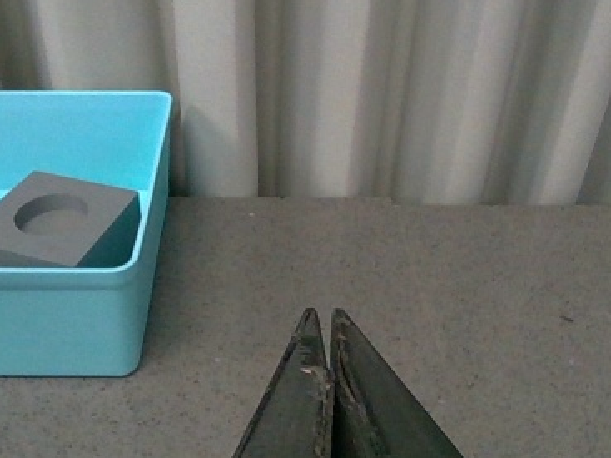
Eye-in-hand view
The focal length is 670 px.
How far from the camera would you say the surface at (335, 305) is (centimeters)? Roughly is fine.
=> 51 centimeters.
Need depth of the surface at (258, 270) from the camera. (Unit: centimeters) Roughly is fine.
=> 53 centimeters.
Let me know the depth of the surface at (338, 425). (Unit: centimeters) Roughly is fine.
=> 8 centimeters.
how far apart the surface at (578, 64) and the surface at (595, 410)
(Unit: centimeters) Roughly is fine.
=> 30 centimeters.
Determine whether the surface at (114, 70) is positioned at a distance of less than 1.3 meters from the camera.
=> Yes.
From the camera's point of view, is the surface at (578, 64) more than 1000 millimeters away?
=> No.
